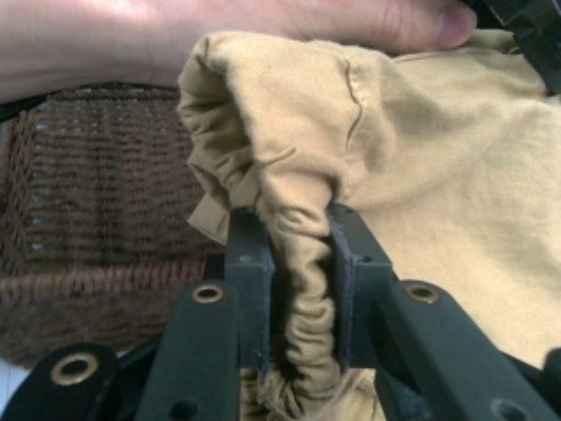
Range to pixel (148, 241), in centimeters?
28.8 centimeters.
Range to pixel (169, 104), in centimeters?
38.6 centimeters.
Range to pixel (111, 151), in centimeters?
33.1 centimeters.
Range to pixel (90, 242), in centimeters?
27.5 centimeters.
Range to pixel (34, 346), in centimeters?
20.2 centimeters.
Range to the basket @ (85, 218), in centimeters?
28.6 centimeters.
